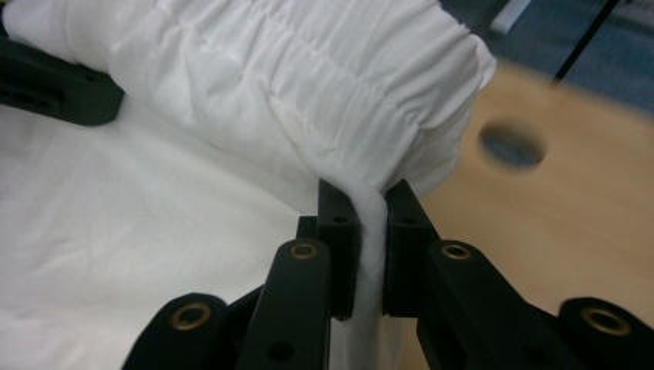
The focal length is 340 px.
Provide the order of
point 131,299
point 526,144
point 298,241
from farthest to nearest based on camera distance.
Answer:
point 526,144 > point 131,299 > point 298,241

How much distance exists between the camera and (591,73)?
1.181m

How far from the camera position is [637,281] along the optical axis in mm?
201

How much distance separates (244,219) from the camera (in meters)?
0.137

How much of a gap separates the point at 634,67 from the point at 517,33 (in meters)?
0.408

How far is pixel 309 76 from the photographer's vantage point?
0.308 feet

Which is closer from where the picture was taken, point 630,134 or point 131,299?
point 131,299

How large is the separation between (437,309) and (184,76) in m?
0.106

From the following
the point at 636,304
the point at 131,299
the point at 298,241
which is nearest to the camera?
the point at 298,241

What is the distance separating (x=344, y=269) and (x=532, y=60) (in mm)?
1456

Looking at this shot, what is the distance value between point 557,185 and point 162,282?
0.845 feet

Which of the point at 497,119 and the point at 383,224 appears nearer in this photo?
the point at 383,224

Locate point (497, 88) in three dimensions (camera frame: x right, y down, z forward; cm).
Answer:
(15.1, -8.5, 29.4)

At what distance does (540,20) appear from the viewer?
1.355 m

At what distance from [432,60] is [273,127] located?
4.7 centimetres

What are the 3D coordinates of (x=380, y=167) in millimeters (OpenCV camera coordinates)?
(14, -5, 89)

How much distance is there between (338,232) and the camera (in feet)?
0.247

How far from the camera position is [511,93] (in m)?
0.290

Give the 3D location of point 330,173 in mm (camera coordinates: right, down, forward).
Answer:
(1, -3, 91)

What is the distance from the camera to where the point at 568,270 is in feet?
0.676

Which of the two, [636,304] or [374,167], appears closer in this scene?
[374,167]

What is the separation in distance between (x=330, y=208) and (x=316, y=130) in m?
0.024

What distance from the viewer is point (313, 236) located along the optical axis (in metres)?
0.082
